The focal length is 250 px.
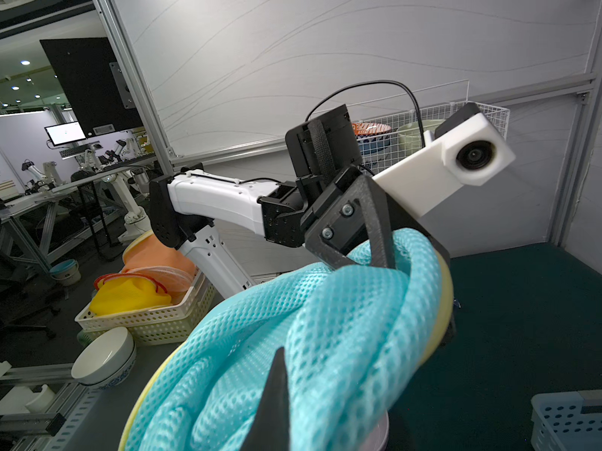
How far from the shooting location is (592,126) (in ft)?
1.830

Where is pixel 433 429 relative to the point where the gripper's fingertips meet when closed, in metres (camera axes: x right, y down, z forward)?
(0.214, 0.257, 0.326)

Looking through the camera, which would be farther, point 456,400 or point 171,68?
point 171,68

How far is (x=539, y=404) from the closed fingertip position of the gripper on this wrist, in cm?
43.3

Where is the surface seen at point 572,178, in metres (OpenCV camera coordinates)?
(0.641, -0.104, 0.620)

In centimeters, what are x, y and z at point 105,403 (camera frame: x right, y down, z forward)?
(-43.0, 36.5, 54.9)

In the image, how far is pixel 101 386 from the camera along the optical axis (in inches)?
21.45

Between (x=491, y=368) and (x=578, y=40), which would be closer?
(x=491, y=368)

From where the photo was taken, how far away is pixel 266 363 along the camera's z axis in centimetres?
11.3

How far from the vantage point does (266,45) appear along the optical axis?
1.958ft

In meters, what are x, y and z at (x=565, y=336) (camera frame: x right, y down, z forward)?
(0.477, 0.189, 0.480)

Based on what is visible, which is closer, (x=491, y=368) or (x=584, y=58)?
(x=491, y=368)

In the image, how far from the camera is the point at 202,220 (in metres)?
0.449

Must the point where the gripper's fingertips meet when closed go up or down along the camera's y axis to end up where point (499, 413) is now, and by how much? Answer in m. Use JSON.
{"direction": "down", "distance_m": 0.227}

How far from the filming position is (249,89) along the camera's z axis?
63.9 cm

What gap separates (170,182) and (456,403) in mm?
590

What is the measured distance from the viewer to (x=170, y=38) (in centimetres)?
60.6

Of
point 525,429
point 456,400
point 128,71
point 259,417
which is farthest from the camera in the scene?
point 128,71

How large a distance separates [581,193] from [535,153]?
13.0cm

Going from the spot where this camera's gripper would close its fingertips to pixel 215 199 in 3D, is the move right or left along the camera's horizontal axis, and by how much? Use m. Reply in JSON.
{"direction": "left", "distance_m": 0.129}

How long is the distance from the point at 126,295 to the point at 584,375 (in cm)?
94.9

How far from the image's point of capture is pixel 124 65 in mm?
619

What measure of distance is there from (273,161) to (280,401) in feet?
2.185

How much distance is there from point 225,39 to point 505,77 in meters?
0.644

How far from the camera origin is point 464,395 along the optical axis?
44.8cm

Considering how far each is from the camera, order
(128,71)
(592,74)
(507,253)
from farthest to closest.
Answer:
(507,253), (128,71), (592,74)

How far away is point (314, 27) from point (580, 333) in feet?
2.546
